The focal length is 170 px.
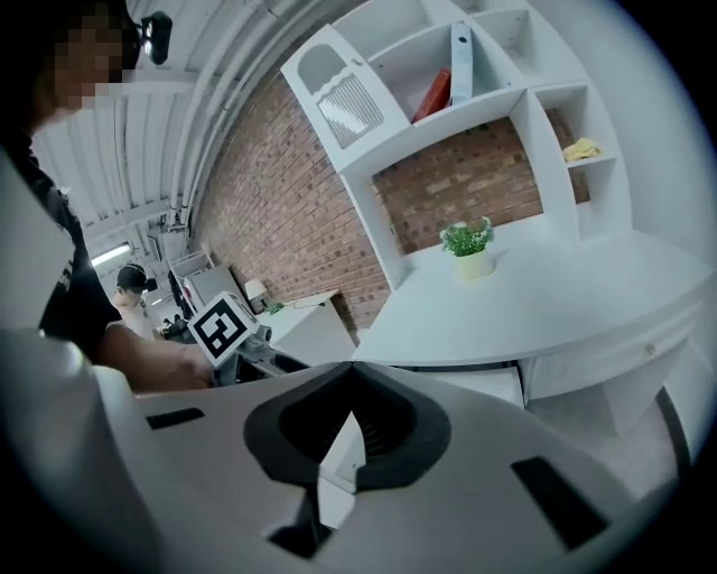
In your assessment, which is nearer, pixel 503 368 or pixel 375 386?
pixel 375 386

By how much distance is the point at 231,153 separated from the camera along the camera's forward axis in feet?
3.923

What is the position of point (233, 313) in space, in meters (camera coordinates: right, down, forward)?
(-0.140, 0.037, 0.170)

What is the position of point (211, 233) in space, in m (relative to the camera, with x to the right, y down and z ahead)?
(-2.136, -0.699, 2.028)

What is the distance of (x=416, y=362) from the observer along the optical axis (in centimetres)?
31.6

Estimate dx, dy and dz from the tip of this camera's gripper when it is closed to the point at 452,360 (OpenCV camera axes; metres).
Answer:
(0.187, 0.095, 0.168)

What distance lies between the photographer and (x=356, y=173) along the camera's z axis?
637mm

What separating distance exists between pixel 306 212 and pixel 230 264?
1.687 m

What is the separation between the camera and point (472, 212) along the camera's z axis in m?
0.661

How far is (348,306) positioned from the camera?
4.167 ft

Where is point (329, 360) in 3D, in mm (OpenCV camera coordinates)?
(-164, 516, 1035)

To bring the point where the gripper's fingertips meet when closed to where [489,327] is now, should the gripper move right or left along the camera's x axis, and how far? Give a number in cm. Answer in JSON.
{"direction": "right", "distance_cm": 28.2}

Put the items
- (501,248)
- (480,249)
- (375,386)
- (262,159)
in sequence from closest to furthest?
(375,386) < (480,249) < (501,248) < (262,159)

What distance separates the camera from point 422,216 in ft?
2.556

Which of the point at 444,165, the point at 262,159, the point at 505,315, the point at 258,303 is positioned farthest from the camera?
the point at 258,303

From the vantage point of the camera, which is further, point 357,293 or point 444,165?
point 357,293

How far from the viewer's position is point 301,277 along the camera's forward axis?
139.5 cm

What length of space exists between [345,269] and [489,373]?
965 millimetres

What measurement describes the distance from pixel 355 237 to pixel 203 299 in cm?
198.0

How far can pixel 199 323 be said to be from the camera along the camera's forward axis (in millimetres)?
153

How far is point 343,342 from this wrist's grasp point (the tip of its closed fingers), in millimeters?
1130

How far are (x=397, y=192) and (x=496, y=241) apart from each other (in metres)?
0.514

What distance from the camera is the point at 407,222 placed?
827 millimetres

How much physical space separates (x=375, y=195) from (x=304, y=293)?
3.321 feet

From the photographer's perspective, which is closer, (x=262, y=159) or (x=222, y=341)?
(x=222, y=341)

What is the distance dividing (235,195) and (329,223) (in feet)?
3.921

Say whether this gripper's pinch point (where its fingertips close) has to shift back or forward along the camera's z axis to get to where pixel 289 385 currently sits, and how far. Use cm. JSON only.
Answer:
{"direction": "back", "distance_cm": 3.8}
